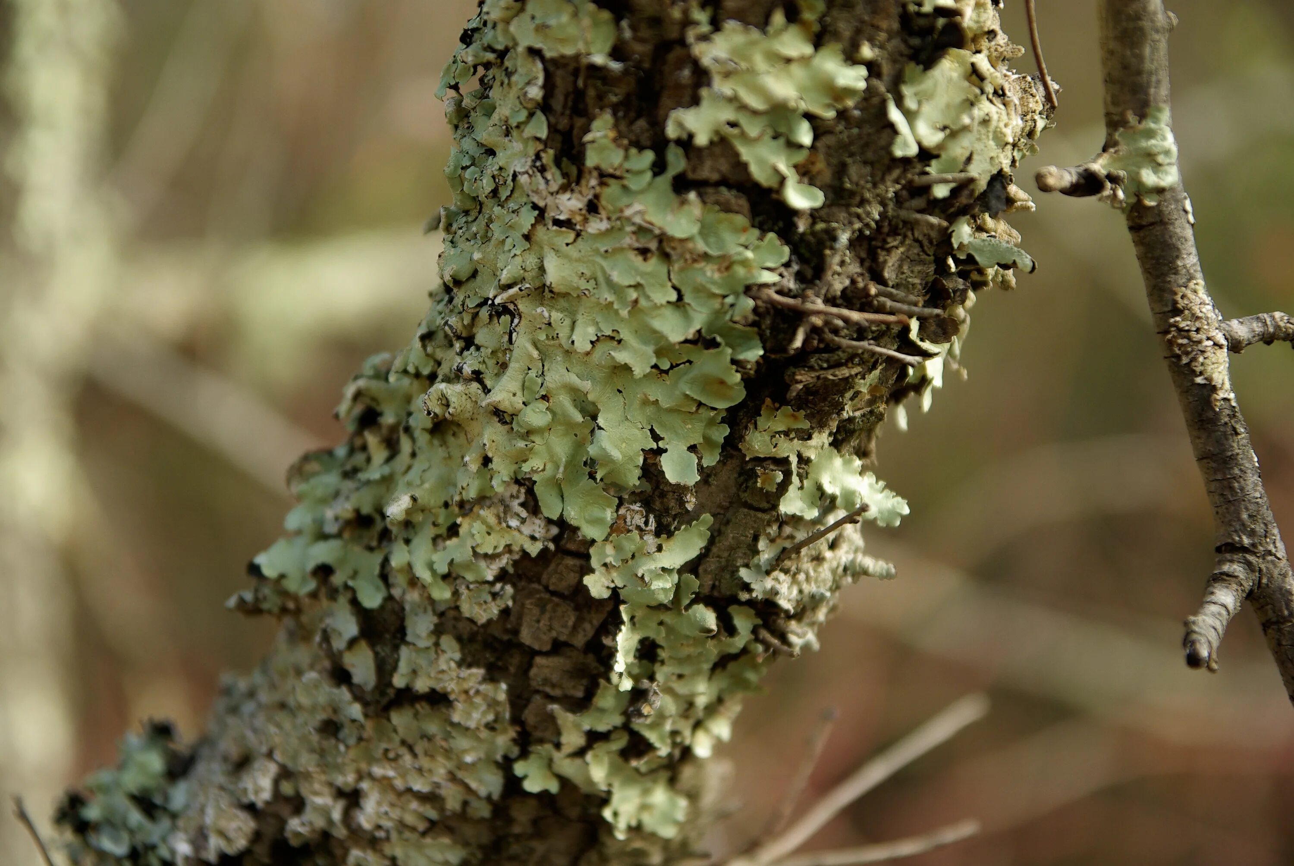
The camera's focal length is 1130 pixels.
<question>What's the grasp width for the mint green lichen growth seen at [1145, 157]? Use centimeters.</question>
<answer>About 1.3 cm.</answer>
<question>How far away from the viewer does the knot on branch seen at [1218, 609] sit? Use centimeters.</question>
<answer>I'd say 18.0 cm.</answer>
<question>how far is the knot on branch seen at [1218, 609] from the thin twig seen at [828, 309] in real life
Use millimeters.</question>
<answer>Estimated: 78 mm.</answer>
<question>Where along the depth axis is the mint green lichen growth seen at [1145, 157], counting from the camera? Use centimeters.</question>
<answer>Close to 19.3 cm.</answer>
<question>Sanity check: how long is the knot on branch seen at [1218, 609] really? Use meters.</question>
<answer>About 0.020 m.</answer>
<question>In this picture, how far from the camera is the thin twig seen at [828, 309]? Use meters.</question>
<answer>It's 0.179 m away.</answer>
